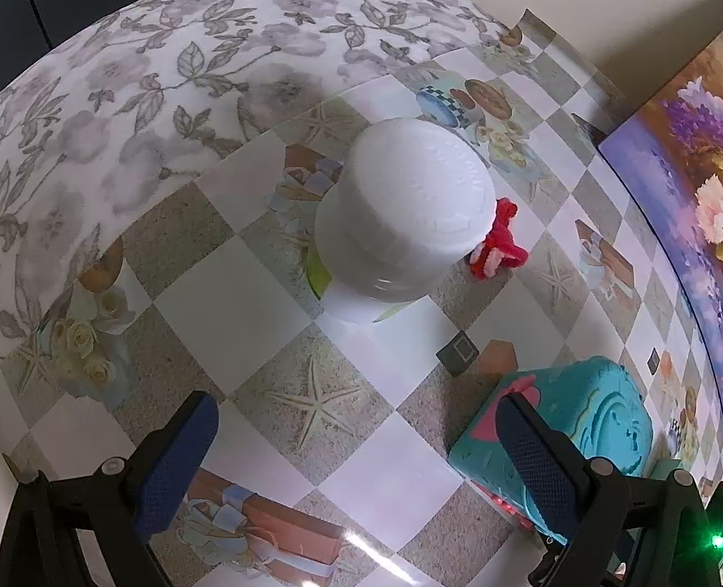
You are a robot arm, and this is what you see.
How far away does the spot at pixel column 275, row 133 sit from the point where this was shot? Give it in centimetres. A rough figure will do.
approximately 20 cm
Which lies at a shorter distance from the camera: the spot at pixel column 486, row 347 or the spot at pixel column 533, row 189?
the spot at pixel column 486, row 347
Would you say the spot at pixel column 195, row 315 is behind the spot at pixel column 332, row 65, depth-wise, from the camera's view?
no
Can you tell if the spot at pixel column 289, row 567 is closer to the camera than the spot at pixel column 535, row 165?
yes
